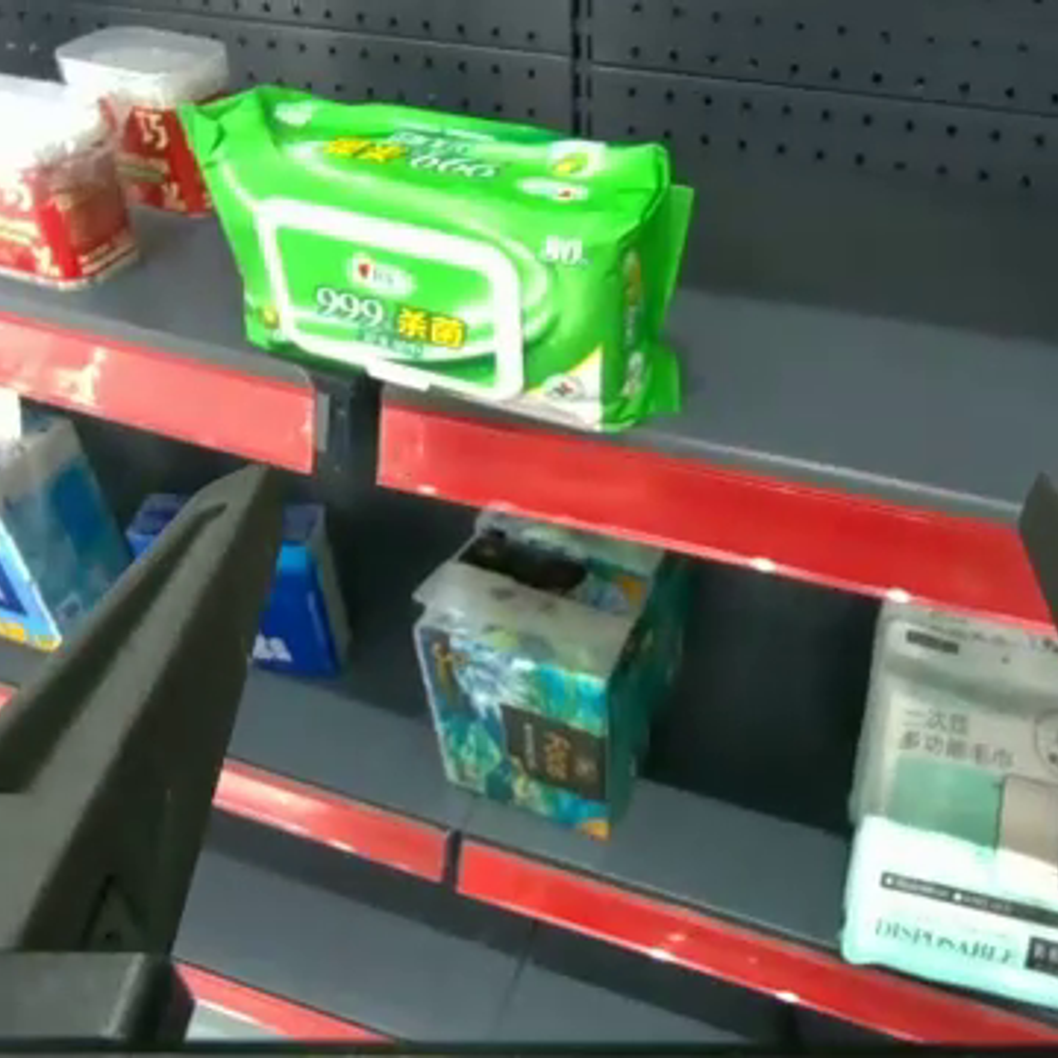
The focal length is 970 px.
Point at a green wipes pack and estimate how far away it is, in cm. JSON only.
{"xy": [454, 245], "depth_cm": 35.9}
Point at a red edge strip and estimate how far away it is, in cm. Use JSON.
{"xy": [265, 1009], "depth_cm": 96.2}
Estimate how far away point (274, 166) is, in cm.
37.5
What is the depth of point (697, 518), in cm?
40.8
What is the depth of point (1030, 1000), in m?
0.61
